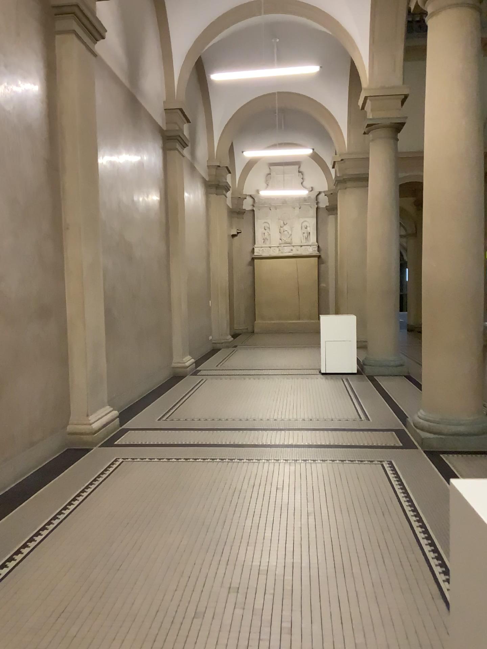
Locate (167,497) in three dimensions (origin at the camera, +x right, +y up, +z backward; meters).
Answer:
(-0.55, -1.24, -3.84)

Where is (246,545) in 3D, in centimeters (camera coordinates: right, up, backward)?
(1, -127, -309)

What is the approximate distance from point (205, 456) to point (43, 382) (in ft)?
5.24

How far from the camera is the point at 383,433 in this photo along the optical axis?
4977mm

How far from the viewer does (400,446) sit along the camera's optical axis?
15.5 ft

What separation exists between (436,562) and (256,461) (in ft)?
6.81

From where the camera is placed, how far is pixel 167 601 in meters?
2.57

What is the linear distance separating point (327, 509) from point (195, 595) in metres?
1.24

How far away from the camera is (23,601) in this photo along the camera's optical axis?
8.55 ft

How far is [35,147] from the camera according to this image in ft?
14.9

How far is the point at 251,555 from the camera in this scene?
9.74 ft

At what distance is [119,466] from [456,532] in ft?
12.1

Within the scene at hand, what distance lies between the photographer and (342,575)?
108 inches

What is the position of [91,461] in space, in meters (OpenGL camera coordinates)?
(-1.32, -1.19, -4.64)

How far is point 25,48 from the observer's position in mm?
4348

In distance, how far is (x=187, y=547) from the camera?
307 cm
